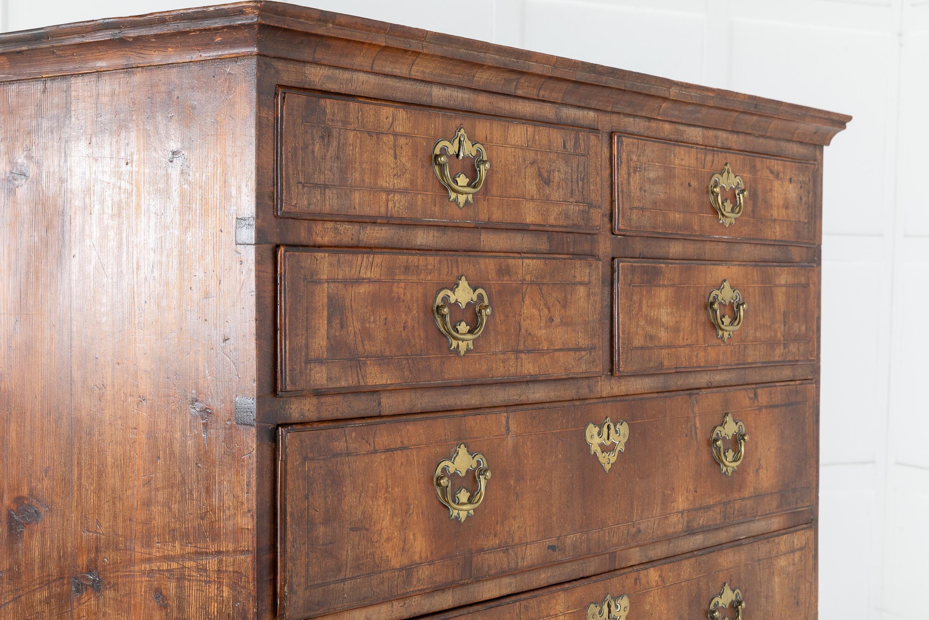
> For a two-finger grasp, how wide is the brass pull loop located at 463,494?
Around 7 centimetres, I'd say.
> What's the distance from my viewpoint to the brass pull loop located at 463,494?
Its depth is about 170 centimetres.
